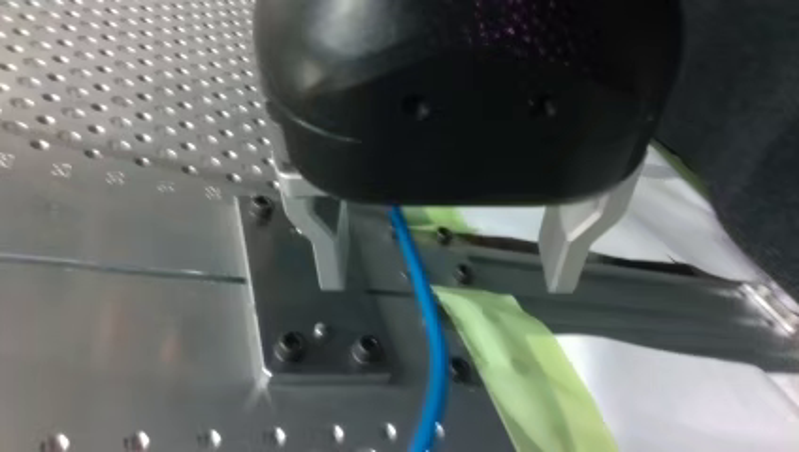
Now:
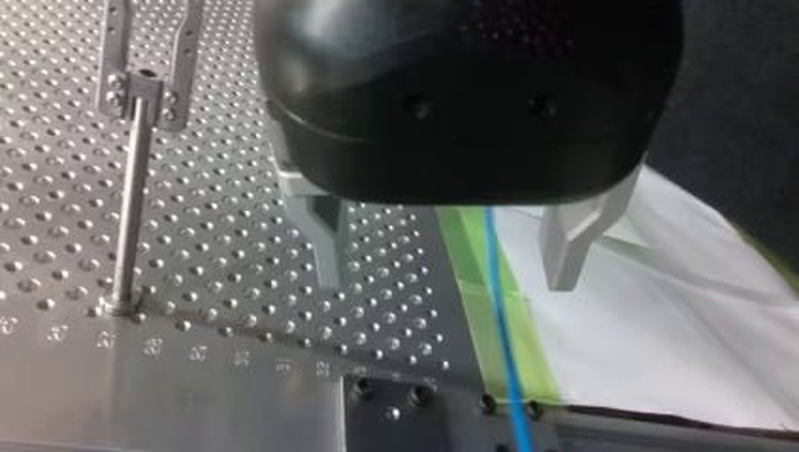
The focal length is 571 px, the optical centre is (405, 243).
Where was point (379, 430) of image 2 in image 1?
[284, 243]
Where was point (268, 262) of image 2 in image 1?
[141, 98]
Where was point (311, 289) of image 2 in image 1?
[195, 125]
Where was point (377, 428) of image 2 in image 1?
[282, 241]
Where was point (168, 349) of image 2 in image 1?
[23, 164]
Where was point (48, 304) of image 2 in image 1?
out of view
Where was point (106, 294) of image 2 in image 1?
out of view
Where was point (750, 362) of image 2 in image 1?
[640, 216]
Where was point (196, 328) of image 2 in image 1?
[58, 148]
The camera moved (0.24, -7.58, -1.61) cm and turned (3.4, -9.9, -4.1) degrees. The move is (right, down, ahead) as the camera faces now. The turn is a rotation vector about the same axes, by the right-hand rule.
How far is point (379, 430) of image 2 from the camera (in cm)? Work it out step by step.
In image 1: (284, 243)
Lens distortion: small
Corrected for the turn = (284, 243) rotated by (-3.4, 9.9, 4.1) degrees = (383, 272)
Parallax in y = 272 - 430 = -158 px
Pixels from centre = 272 - 243 = 29 px
Depth = (focal length · move down - pixels from centre · move ahead) / parallax = (571 · (-7.58) - 29 · (-1.61)) / (-158) = (-4328.18 - (-46.69)) / (-158) = -4281.49 / (-158) = 27.1 cm
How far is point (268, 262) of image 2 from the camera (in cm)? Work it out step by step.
In image 1: (141, 98)
Lens distortion: small
Corrected for the turn = (141, 98) rotated by (-3.4, 9.9, 4.1) degrees = (264, 127)
Parallax in y = 127 - 262 = -135 px
Pixels from centre = 127 - 243 = -116 px
Depth = (focal length · move down - pixels from centre · move ahead) / parallax = (571 · (-7.58) - (-116) · (-1.61)) / (-135) = (-4328.18 - 186.76) / (-135) = -4514.94 / (-135) = 33.4 cm
